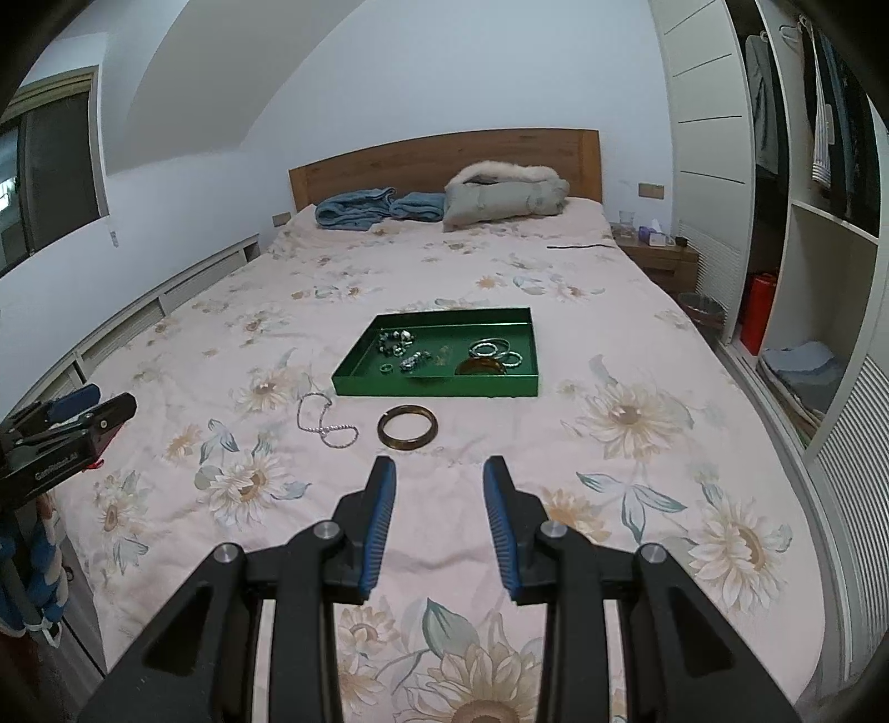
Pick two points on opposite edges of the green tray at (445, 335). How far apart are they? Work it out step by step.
True size ~ 30.9 cm
Edges: (348, 352), (535, 352)
Size in pixels = 535 - 348 = 187 px
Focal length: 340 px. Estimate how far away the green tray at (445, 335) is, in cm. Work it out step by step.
Distance = focal length * true size / size in pixels = 340 * 30.9 / 187 = 56.2 cm
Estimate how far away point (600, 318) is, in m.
0.599
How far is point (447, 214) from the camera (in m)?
1.344
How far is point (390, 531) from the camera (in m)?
0.308
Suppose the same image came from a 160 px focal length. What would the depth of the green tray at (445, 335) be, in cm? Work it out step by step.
Distance = focal length * true size / size in pixels = 160 * 30.9 / 187 = 26.4 cm
